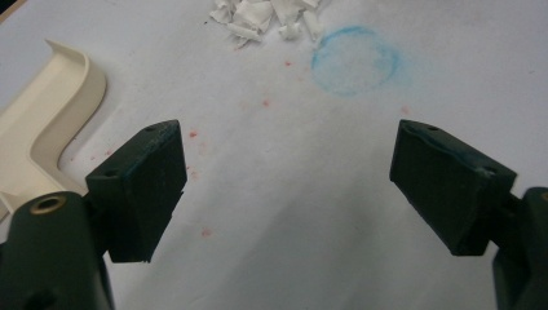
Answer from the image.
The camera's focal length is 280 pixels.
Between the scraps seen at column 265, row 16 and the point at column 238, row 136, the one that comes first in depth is the point at column 238, row 136.
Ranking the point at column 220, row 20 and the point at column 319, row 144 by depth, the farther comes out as the point at column 220, row 20.
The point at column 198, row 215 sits 13.8 cm from the camera.
